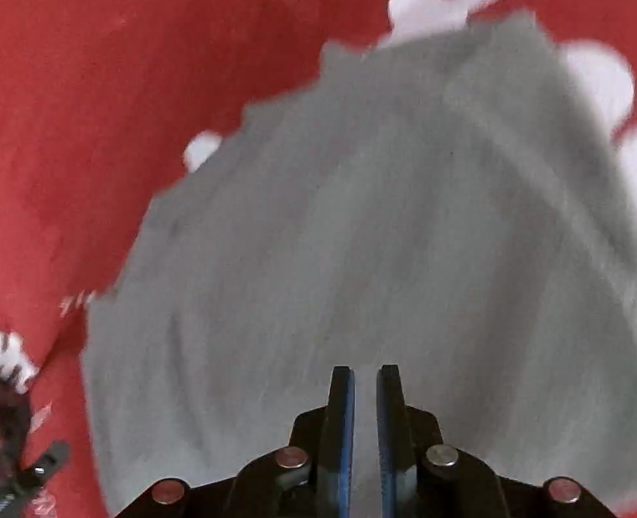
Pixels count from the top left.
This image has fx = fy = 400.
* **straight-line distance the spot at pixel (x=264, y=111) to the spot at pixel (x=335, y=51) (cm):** 6.4
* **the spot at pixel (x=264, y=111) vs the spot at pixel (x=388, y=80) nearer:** spot at pixel (x=388, y=80)
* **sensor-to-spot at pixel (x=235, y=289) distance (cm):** 21.4
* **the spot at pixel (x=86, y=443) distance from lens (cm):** 41.8
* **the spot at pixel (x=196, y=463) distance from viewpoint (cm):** 20.3
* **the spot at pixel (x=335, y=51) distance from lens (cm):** 24.4
